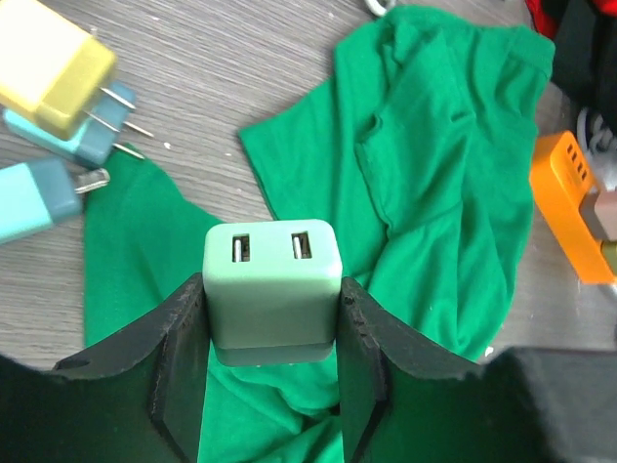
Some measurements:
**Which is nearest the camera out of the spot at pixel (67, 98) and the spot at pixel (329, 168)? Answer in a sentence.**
Between the spot at pixel (67, 98) and the spot at pixel (329, 168), the lens is nearest to the spot at pixel (67, 98).

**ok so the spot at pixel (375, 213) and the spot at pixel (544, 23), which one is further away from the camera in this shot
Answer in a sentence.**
Measured from the camera, the farther of the spot at pixel (375, 213) and the spot at pixel (544, 23) is the spot at pixel (544, 23).

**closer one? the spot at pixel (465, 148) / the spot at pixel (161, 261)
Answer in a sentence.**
Between the spot at pixel (465, 148) and the spot at pixel (161, 261), the lens is nearest to the spot at pixel (161, 261).

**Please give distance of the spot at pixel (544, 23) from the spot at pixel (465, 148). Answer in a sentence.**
Measured in 3D, the distance from the spot at pixel (544, 23) to the spot at pixel (465, 148) is 21.4 centimeters.

